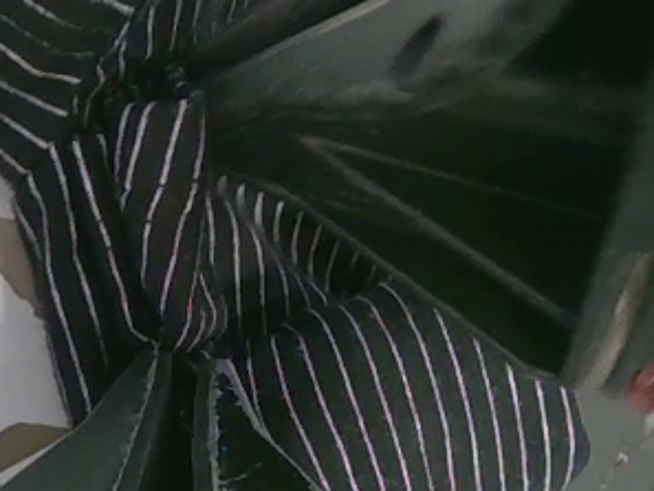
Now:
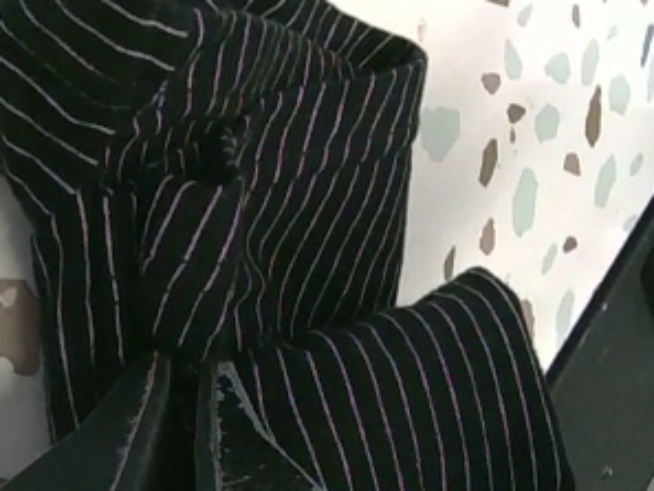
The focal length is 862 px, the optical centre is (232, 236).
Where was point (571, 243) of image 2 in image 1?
hidden
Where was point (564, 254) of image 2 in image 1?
hidden
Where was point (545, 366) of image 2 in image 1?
hidden
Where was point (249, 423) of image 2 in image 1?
on the gripper
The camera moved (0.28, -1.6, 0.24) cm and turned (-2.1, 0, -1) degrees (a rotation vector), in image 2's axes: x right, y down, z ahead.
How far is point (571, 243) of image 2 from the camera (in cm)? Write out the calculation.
In image 1: hidden, so can't triangulate
Depth: about 29.5 cm
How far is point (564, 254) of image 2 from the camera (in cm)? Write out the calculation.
In image 1: hidden, so can't triangulate
Depth: about 29.4 cm
